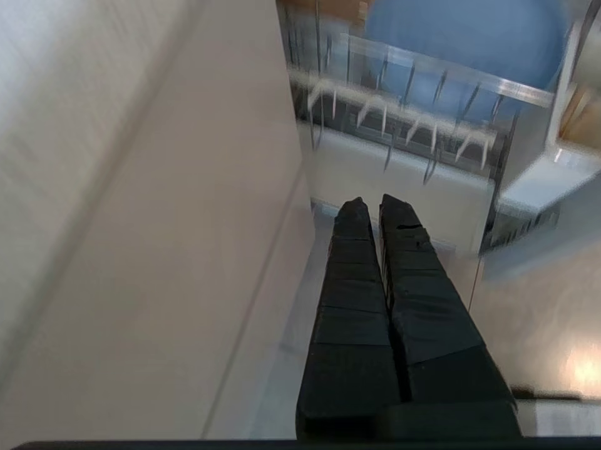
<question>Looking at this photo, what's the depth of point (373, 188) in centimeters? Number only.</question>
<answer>74.3</answer>
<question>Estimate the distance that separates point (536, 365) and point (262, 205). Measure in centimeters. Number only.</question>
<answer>77.4</answer>
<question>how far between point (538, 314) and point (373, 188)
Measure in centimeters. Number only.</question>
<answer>49.3</answer>
